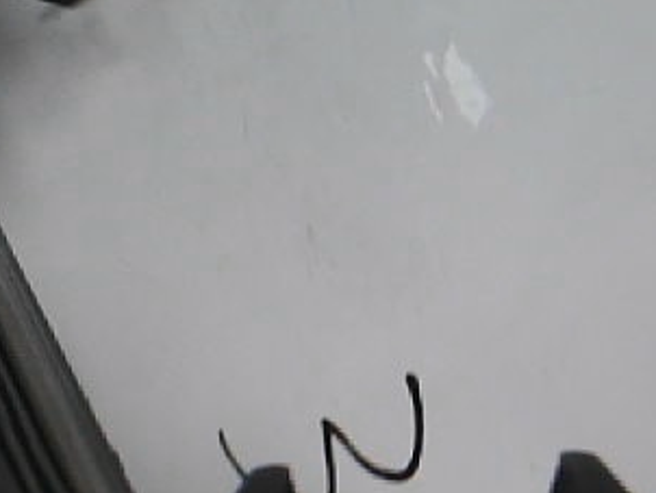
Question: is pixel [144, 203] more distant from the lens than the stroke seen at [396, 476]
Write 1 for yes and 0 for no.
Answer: 1

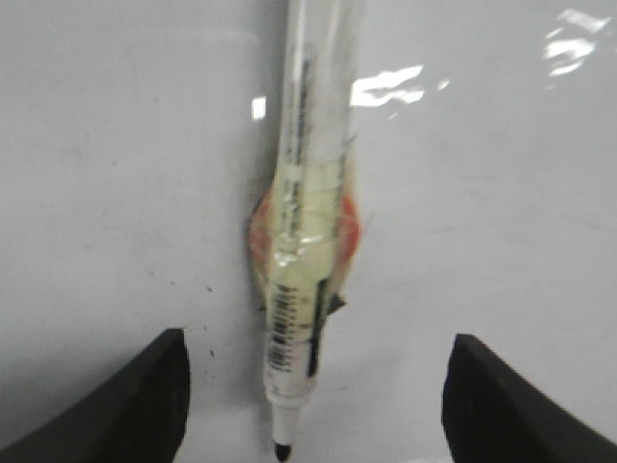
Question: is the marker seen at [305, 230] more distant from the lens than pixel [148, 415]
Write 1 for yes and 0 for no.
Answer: 1

